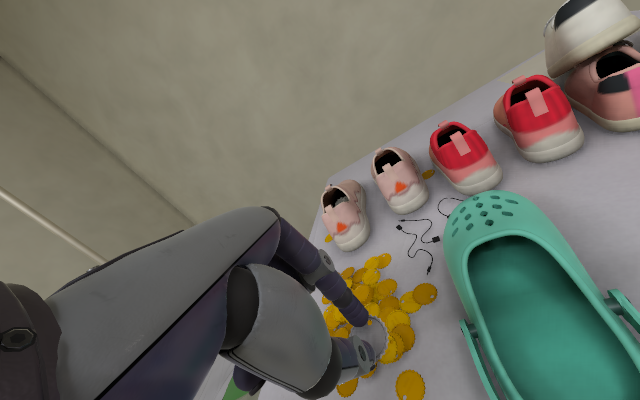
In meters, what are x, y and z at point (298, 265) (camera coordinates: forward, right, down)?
(0.151, -0.013, 0.040)

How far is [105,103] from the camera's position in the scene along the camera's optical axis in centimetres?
163.3

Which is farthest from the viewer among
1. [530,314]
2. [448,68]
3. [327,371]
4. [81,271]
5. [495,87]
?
[81,271]

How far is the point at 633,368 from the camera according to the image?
0.149m

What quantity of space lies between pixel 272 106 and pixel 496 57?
112.7cm

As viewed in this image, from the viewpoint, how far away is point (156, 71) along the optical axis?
4.768 feet

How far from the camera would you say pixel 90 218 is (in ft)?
5.181

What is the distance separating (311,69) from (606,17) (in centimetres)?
118.3

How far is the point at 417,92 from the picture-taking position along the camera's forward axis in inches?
49.96

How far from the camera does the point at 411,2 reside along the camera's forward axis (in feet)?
3.545

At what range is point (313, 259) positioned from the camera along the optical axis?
153 millimetres

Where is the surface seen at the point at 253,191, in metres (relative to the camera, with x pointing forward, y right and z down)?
(1.818, -0.485, -0.062)

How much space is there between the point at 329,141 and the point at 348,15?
24.17 inches

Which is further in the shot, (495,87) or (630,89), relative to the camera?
(495,87)

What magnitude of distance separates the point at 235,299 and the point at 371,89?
1.399 meters

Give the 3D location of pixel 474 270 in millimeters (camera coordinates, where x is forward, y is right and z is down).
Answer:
(256, 159, 73)

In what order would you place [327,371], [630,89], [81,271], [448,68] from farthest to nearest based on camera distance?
[81,271] → [448,68] → [630,89] → [327,371]

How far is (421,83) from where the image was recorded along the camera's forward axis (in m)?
1.244

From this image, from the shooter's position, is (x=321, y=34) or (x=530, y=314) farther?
(x=321, y=34)

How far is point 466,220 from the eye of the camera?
0.827ft

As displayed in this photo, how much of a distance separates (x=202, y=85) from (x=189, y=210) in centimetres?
103.9

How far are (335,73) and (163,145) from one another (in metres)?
1.282

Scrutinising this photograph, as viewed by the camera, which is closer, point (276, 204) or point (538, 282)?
point (538, 282)
